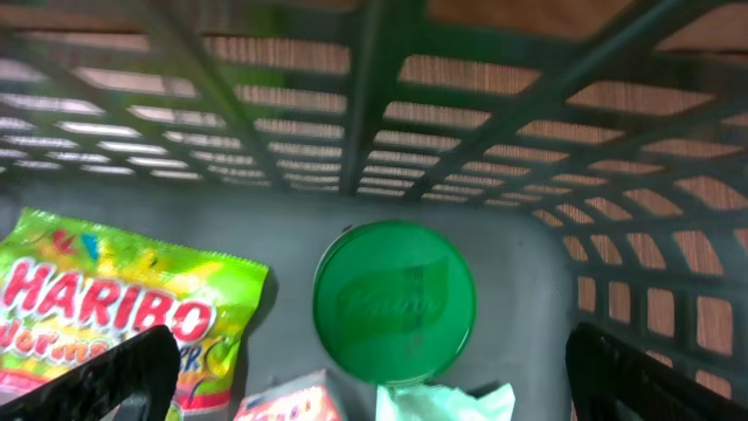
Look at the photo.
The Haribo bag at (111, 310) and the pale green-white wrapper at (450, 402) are 0.190 m apart.
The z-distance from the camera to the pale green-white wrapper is 0.217 m.
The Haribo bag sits 0.194 m from the camera.
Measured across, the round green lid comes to 0.064 m.
